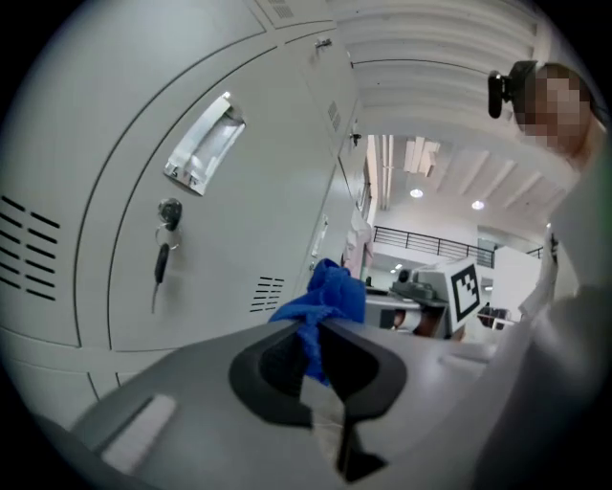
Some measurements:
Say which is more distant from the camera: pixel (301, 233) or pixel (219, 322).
pixel (301, 233)

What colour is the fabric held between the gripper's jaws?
Blue

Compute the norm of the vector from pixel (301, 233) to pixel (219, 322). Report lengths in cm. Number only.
20.7

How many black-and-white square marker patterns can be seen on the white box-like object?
One

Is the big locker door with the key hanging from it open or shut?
The locker door is shut.

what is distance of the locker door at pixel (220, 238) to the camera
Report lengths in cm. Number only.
14.4

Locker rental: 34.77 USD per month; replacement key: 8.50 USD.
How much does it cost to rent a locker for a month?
Renting a locker costs 34.77 USD per month.

